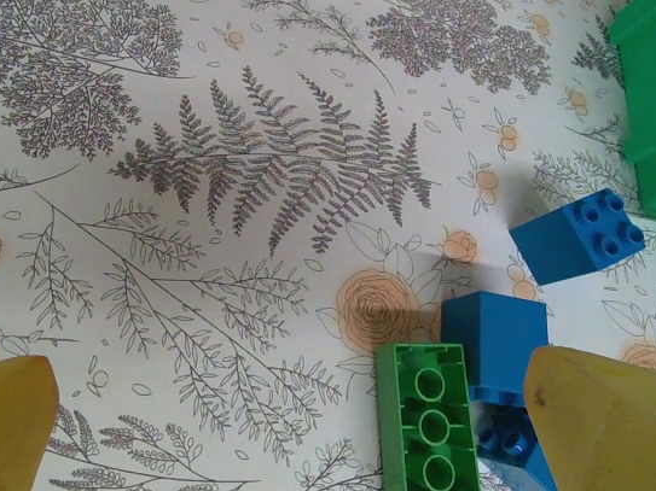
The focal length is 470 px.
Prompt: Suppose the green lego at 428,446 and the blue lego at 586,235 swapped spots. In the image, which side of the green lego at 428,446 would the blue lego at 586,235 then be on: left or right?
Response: left

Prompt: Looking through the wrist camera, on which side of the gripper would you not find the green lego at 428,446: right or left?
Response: left

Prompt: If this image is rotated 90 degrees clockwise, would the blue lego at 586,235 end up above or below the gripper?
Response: below

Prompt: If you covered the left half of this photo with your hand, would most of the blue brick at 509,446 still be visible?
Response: yes

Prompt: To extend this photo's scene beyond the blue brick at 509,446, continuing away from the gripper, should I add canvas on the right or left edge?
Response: right

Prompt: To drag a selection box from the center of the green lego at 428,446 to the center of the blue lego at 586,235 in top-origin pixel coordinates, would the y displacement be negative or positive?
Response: negative

